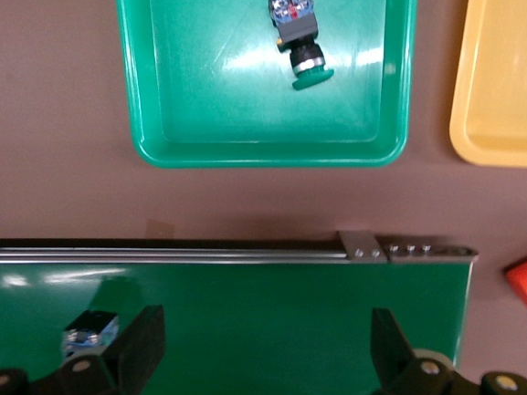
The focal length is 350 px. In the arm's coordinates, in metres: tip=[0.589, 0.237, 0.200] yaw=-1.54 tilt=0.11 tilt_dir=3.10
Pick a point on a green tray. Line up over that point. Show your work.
Green tray: at (214, 100)
Going straight down, the gripper lands at: (283, 203)
Error right in the picture ≈ -0.064 m
Error up in the picture ≈ 0.102 m
Picture right, in the arm's axes = (cos(yaw), sin(yaw)) = (cos(-1.54), sin(-1.54)) = (0.031, -1.000)
Picture up, in the arm's axes = (-sin(yaw), cos(yaw)) = (1.000, 0.031)
Move = error right * picture right + error up * picture up = -0.064 * (0.031, -1.000) + 0.102 * (1.000, 0.031) = (0.100, 0.067) m
New position = tip + move = (0.589, 0.237) + (0.100, 0.067) = (0.689, 0.304) m
Length of the move = sqrt(0.100^2 + 0.067^2) = 0.120 m
Lined up before the move (within 0.02 m)? 0.120 >= 0.02, so no
